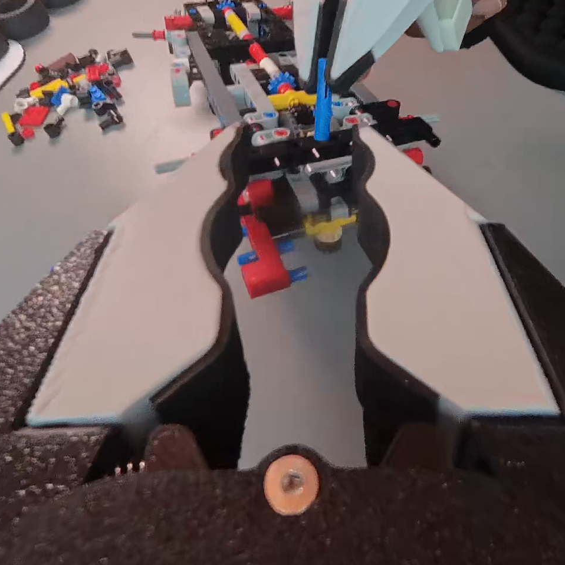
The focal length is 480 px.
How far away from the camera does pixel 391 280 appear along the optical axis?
83 millimetres

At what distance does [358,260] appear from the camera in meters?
0.250

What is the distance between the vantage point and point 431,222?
3.68 inches

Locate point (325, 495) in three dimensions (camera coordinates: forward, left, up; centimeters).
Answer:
(5.8, -0.5, -2.2)

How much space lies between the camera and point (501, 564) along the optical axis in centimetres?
5.2

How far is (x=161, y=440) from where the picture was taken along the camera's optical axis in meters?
0.065

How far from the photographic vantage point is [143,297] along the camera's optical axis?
0.273 ft

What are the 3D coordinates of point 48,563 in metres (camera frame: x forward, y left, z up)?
(0.054, 0.022, -0.025)

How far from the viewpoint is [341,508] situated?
2.23 inches

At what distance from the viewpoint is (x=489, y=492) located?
56 mm

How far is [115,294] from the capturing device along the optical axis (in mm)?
84
